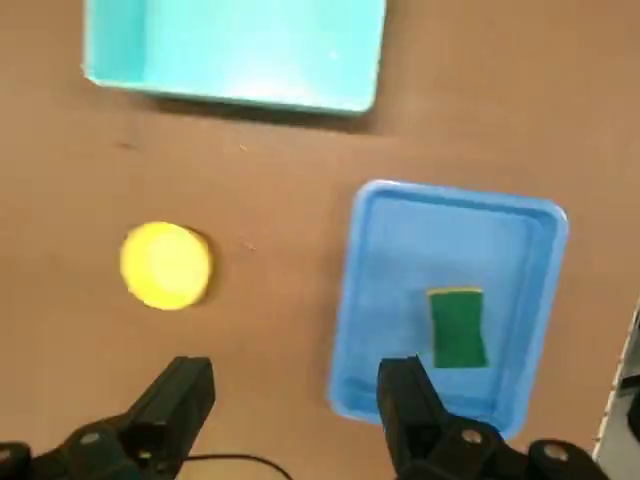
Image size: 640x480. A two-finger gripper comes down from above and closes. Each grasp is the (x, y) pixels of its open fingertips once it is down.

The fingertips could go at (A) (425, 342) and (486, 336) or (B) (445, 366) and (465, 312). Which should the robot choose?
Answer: A

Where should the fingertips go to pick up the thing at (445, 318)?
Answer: [[423, 326], [485, 323]]

